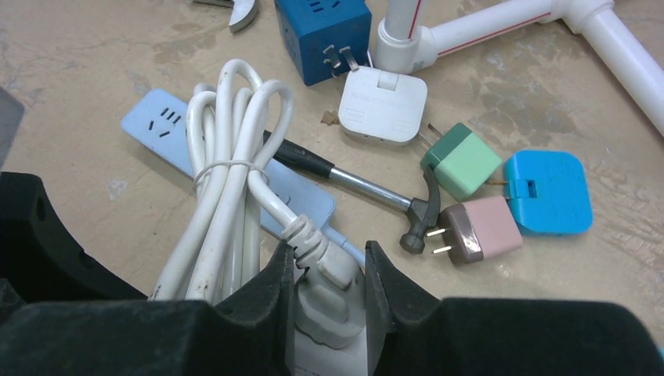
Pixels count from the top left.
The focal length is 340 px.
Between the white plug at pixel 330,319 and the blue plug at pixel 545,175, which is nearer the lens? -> the white plug
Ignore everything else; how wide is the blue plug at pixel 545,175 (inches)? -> 2.4 inches
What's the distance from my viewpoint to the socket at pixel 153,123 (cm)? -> 25.7 centimetres
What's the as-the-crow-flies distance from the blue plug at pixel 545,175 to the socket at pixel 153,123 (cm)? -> 29.9 centimetres
